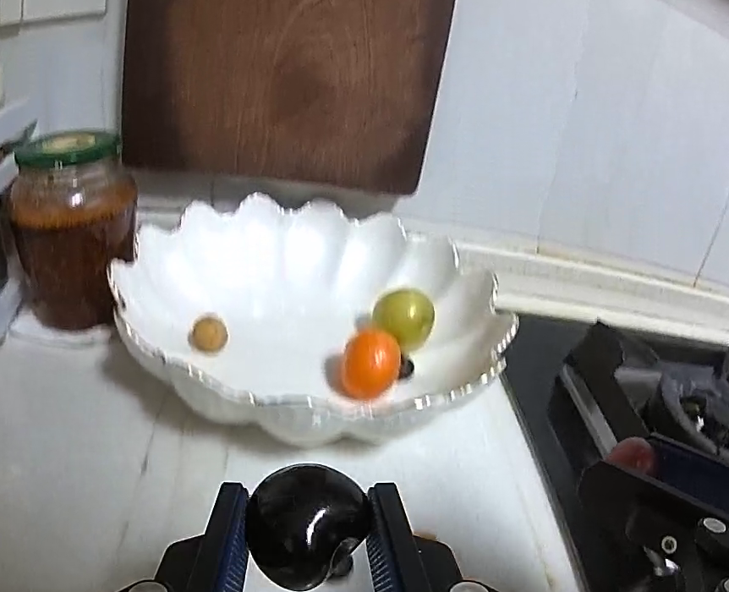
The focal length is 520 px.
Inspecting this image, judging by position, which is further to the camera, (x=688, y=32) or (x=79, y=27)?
(x=688, y=32)

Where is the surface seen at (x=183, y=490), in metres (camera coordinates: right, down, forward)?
(-0.101, 0.108, 0.265)

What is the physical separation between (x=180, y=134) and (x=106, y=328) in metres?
0.18

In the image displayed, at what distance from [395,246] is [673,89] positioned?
35.9cm

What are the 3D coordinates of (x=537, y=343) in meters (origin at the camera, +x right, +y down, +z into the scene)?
(0.161, 0.041, 0.464)

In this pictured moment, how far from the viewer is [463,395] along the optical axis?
11.32 inches

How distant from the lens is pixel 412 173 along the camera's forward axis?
1.495 feet

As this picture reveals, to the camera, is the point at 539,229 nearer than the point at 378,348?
No

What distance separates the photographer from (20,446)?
0.858 ft

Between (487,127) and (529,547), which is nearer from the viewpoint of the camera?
(529,547)

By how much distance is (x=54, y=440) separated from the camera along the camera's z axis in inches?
10.78

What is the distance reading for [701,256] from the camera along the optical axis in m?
0.57

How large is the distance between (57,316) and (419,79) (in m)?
0.35

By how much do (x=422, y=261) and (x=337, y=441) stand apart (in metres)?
0.20

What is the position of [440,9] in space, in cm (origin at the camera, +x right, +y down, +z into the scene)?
(6.8, -24.1, 38.7)

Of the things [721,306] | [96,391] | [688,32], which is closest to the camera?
[96,391]

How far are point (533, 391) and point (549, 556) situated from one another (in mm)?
155

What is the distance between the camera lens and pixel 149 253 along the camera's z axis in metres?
0.37

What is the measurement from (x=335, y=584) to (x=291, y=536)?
0.16 m

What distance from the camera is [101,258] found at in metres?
0.34

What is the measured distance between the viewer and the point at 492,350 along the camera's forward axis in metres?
0.34

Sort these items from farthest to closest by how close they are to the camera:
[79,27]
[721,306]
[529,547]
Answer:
[721,306] → [79,27] → [529,547]

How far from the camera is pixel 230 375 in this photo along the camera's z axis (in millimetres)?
345
